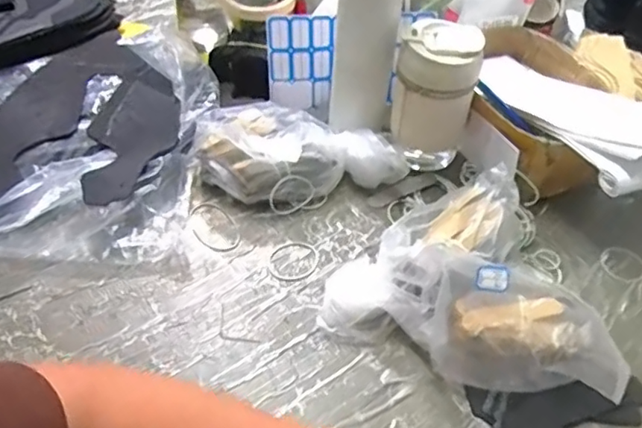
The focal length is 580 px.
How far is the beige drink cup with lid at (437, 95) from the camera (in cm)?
61.0
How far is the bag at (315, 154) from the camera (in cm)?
62.8
